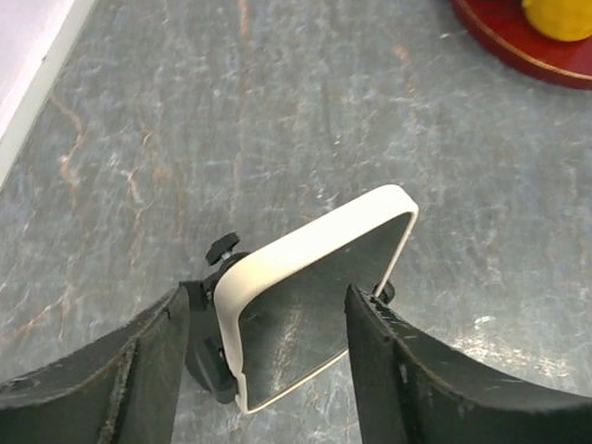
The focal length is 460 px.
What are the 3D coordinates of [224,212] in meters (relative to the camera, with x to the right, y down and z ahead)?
(-0.065, -0.009, 0.421)

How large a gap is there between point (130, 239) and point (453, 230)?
0.294 metres

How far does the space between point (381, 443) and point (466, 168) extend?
0.397 metres

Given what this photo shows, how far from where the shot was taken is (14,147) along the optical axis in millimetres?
432

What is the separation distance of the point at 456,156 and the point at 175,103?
282 mm

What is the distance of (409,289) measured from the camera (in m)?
0.407

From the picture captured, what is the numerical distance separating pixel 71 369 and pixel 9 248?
1.233 ft

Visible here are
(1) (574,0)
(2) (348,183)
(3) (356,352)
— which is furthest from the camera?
(1) (574,0)

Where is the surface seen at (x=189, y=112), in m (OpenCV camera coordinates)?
(-0.106, -0.109, 0.457)

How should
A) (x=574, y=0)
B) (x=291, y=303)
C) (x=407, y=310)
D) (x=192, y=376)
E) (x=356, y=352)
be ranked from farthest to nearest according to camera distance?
(x=574, y=0)
(x=407, y=310)
(x=192, y=376)
(x=291, y=303)
(x=356, y=352)

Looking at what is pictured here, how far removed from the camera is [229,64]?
0.483m

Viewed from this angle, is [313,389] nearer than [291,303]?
No

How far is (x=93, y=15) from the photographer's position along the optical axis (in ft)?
1.621

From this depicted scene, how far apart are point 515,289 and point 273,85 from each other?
0.302 metres

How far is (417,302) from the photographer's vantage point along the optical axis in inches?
15.87

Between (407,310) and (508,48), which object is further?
(508,48)

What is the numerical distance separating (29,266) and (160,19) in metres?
0.293

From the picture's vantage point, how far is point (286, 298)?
0.481 feet

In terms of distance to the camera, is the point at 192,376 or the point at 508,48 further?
the point at 508,48

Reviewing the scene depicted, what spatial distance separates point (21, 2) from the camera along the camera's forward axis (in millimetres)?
438

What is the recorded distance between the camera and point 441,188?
0.447 m

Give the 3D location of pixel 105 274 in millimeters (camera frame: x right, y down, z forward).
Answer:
(-166, 45, 390)

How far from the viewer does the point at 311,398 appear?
366 mm
